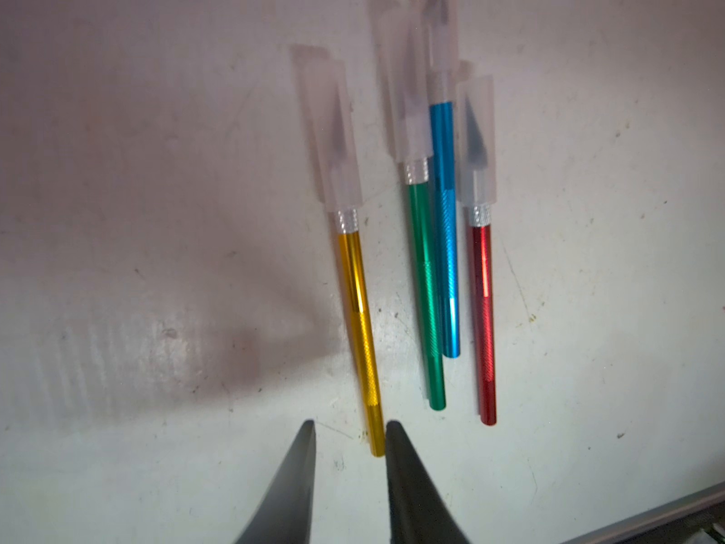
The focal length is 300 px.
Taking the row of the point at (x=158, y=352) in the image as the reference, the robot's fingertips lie below it.
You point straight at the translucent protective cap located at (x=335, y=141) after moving 0 inches left and 3 inches up.
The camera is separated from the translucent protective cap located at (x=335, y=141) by 4 inches.
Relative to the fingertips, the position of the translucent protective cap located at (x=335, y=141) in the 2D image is higher.
